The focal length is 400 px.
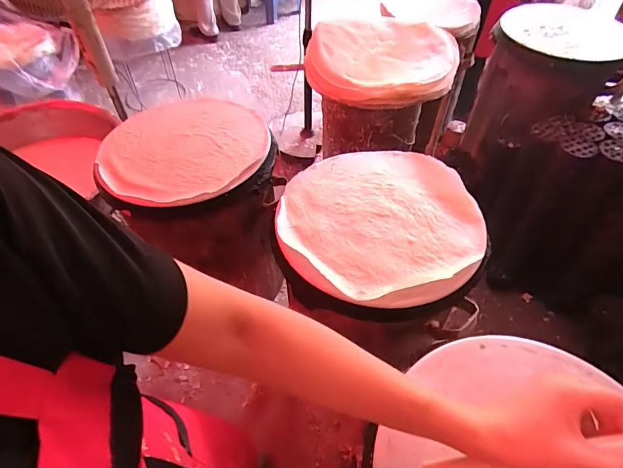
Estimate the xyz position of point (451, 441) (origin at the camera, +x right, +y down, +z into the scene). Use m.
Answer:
(0.114, 0.169, 0.325)

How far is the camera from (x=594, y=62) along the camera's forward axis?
46.89 inches

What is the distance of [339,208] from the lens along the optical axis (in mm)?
754

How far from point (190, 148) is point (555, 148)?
1.032m

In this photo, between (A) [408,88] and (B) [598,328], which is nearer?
(A) [408,88]

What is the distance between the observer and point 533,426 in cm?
31.0

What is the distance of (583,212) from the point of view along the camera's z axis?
4.046 feet

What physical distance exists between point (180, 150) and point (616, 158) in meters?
1.152

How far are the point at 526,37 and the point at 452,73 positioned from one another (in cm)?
44.4

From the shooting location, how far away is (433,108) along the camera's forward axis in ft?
5.028

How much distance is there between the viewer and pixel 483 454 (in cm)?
31.7

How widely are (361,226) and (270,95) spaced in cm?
194.3

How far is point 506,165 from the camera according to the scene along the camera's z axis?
4.564 ft

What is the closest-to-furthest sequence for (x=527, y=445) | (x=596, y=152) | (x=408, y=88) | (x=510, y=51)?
(x=527, y=445)
(x=408, y=88)
(x=596, y=152)
(x=510, y=51)

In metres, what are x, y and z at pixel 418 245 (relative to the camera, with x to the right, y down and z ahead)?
(0.185, 0.020, 0.690)

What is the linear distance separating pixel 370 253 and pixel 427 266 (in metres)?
0.098

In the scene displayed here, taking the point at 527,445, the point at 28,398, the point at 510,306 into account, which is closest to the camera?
the point at 28,398

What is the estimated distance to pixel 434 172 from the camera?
0.793 meters

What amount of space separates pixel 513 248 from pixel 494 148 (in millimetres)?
363

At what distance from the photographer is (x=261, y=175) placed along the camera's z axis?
33.58 inches

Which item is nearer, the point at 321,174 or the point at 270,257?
the point at 321,174

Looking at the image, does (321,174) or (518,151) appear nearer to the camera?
(321,174)

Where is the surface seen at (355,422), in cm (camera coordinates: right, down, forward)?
(14.0, 59.5, 125.8)
